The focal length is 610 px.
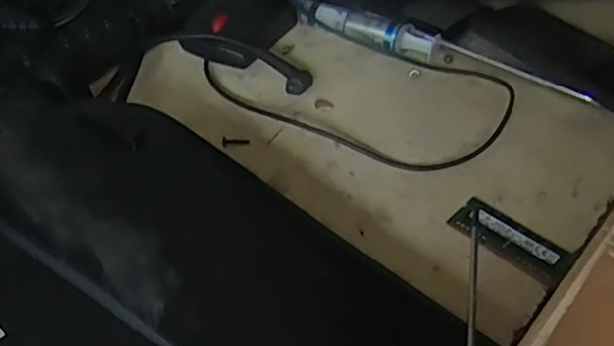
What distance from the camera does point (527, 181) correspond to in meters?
0.38

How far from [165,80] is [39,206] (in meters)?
0.18

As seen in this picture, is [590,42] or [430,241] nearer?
[430,241]

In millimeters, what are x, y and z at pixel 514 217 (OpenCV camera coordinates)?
(120, 26, 357)

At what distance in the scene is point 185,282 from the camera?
24.9 cm

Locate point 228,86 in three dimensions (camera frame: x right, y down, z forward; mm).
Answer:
(-56, -62, 436)

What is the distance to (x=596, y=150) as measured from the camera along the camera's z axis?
39.8cm

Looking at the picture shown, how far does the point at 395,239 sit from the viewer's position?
1.121ft

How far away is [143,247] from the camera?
0.26m

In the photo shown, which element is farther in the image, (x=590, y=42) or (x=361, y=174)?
(x=590, y=42)

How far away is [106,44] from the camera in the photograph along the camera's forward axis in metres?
0.43

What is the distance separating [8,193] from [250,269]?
117 millimetres

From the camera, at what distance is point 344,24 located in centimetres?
47.3

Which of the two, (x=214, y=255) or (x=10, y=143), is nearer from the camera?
(x=214, y=255)

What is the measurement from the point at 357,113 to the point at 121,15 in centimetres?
19.2

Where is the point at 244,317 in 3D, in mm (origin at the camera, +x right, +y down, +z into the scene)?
(-25, 58, 242)

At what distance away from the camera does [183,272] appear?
252 millimetres

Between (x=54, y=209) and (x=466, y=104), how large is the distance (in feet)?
0.92

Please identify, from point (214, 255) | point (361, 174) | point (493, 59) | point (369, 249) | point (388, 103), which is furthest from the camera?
point (493, 59)

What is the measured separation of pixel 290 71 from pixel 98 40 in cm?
13.8

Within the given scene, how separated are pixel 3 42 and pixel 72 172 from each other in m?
0.15

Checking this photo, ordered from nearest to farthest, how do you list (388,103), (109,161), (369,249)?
(109,161) → (369,249) → (388,103)

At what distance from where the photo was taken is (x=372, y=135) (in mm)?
406
